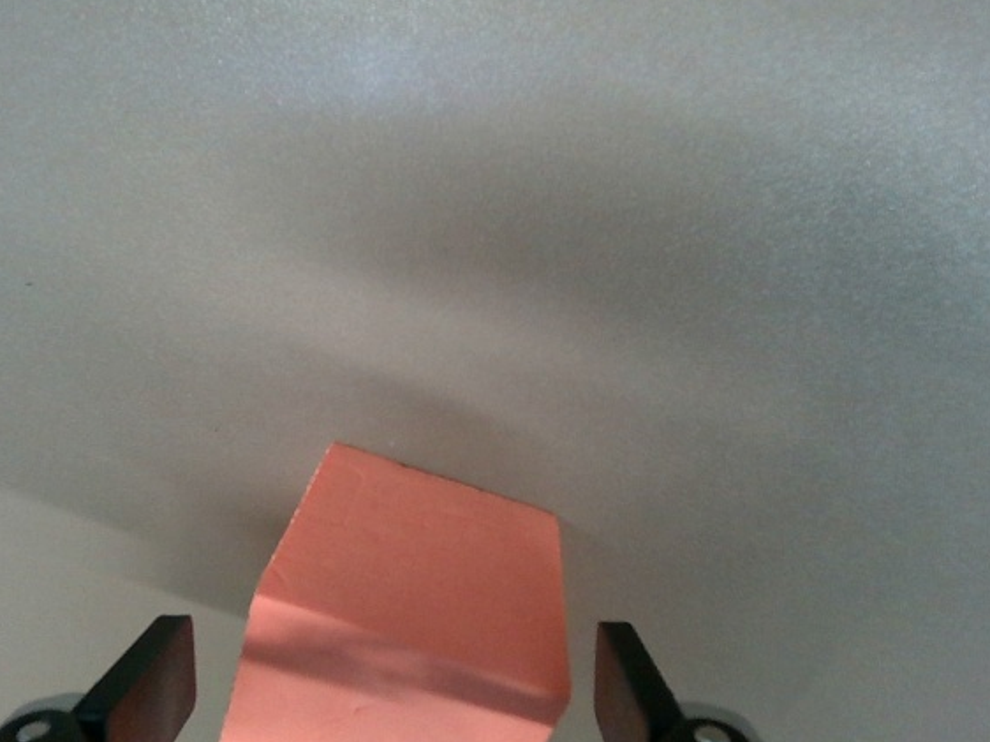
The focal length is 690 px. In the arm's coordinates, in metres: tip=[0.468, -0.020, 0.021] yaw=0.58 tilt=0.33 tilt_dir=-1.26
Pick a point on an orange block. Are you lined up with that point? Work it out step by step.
Orange block: pixel (400, 656)
Spot straight below the gripper: (396, 655)
Error right in the image ≈ 0.006 m
Error up in the image ≈ 0.028 m
Image right, in the arm's axes = (cos(yaw), sin(yaw)) = (cos(0.58), sin(0.58)) = (0.836, 0.548)
Image up, in the arm's axes = (-sin(yaw), cos(yaw)) = (-0.548, 0.836)
Move = error right × image right + error up × image up = 0.006 × (0.836, 0.548) + 0.028 × (-0.548, 0.836) = (-0.010, 0.027) m
Target = tip + move = (0.468, -0.020) + (-0.010, 0.027) = (0.458, 0.007) m
Length of the move = √((-0.010)² + 0.027²) = 0.029 m
Lined up (within 0.02 m)? 0.029 ≥ 0.02, so no
